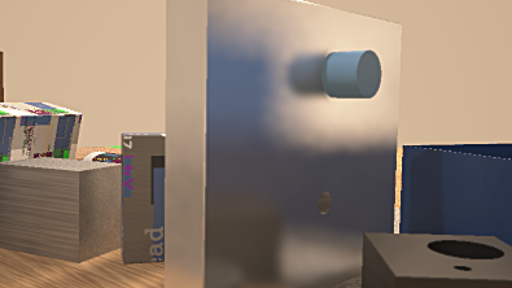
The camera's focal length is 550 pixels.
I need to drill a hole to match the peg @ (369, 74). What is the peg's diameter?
0.03 metres
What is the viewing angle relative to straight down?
85°
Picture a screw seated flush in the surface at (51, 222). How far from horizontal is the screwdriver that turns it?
0°
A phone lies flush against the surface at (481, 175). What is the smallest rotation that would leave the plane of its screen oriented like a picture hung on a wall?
0°
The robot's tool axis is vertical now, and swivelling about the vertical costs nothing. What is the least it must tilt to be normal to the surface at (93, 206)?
90°
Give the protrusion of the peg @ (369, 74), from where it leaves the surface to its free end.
0.02 metres
